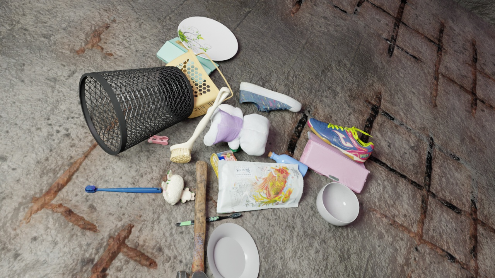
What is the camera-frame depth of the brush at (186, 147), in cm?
98.1
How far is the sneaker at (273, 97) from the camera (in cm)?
124.2
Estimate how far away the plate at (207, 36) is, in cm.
131.7
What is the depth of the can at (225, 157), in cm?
104.7
